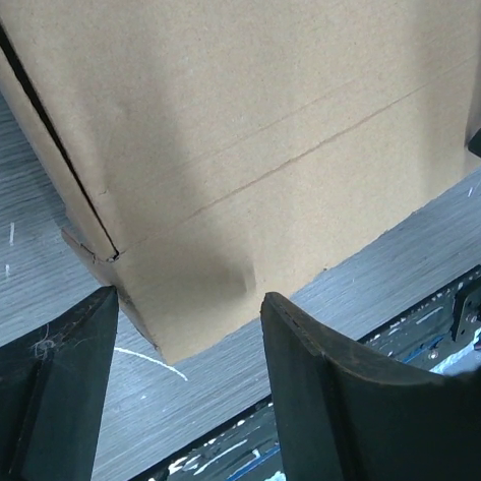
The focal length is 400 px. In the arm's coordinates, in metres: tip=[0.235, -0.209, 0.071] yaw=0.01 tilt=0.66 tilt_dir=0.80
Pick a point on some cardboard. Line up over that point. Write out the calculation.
Cardboard: pixel (228, 144)
Where the gripper would land: (185, 291)
Gap right in the image ~ 0.013 m
Gap up in the image ~ 0.054 m
Image right, in the arm's axes = (cos(yaw), sin(yaw)) = (cos(0.01), sin(0.01)) = (1.000, 0.010)
Image up, in the arm's axes = (-sin(yaw), cos(yaw)) = (-0.010, 1.000)
Move = gap right * image right + gap up * image up = 0.013 * (1.000, 0.010) + 0.054 * (-0.010, 1.000) = (0.012, 0.054) m
Goal = tip + move = (0.235, -0.209) + (0.012, 0.054) = (0.247, -0.155) m
Length of the move = sqrt(0.012**2 + 0.054**2) = 0.055 m
Lined up before the move (within 0.02 m)? 0.055 >= 0.02, so no
